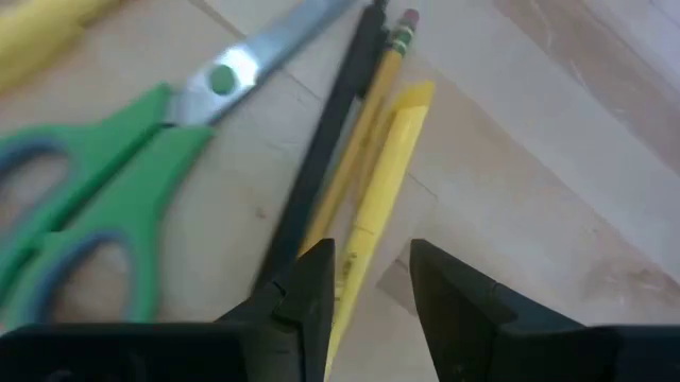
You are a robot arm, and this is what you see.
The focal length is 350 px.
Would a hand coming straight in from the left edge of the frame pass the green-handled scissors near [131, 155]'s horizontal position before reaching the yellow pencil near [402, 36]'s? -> Yes
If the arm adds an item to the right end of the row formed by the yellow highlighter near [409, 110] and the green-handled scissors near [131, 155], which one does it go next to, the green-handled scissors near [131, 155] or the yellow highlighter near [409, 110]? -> The yellow highlighter
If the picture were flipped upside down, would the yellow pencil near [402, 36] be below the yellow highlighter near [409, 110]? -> Yes
